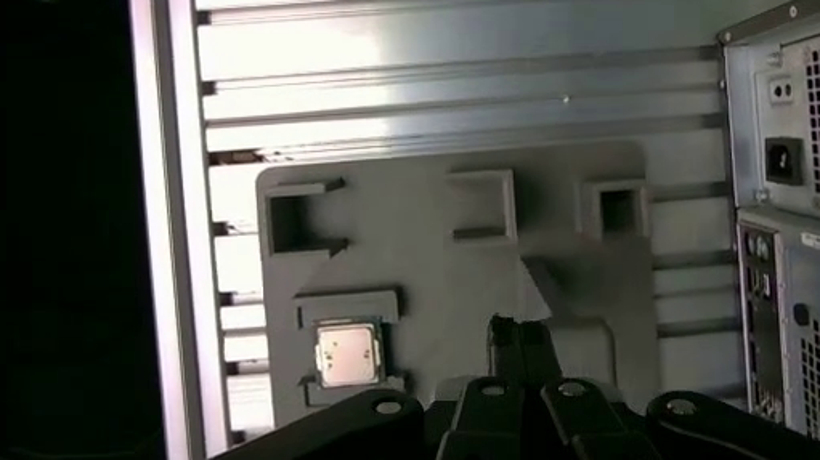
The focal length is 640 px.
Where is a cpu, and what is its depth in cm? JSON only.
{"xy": [347, 355], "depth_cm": 34.1}
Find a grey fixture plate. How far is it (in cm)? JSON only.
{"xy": [464, 263], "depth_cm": 35.5}
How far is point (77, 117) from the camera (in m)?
1.173
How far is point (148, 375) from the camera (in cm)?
118.8
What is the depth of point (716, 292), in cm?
36.7
